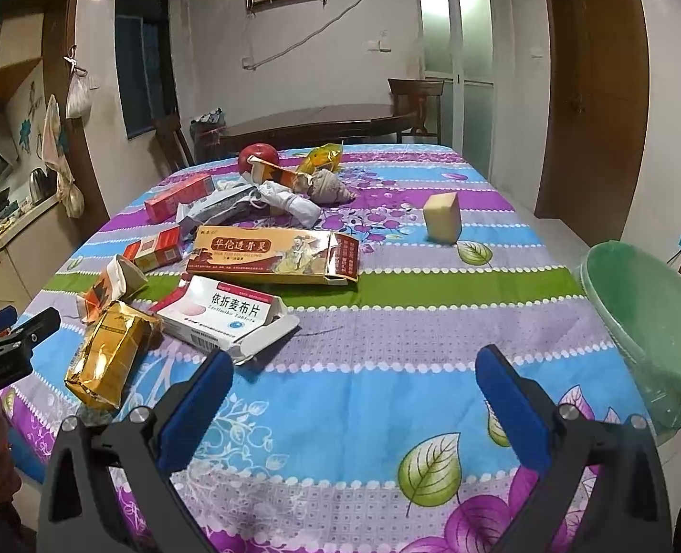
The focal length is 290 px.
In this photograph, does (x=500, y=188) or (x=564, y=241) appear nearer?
(x=564, y=241)

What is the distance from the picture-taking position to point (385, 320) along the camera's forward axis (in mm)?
218

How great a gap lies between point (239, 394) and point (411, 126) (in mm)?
1398

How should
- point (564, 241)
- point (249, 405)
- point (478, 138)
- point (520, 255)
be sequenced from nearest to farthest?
point (249, 405) < point (520, 255) < point (564, 241) < point (478, 138)

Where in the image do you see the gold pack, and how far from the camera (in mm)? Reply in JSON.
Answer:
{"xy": [110, 361], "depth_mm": 160}

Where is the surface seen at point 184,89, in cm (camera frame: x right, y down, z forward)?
(-134.4, -156.1, 183.9)

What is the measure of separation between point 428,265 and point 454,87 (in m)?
2.320

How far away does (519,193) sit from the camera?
6.445ft

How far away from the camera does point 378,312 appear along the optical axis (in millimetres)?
225

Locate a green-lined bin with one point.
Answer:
(659,332)

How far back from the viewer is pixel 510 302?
21.6 cm

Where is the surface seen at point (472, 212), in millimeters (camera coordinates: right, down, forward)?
(170, -83, 345)

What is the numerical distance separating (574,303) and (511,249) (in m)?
0.095

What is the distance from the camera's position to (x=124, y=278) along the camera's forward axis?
22.3 cm

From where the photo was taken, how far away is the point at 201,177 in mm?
479

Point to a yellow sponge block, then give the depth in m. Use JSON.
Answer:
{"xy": [442, 218], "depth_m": 0.280}

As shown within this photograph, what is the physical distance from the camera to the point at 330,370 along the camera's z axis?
0.611ft

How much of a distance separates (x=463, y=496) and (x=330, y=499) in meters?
0.069

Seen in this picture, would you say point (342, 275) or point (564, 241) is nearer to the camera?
point (342, 275)

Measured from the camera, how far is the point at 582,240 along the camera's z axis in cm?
145.1
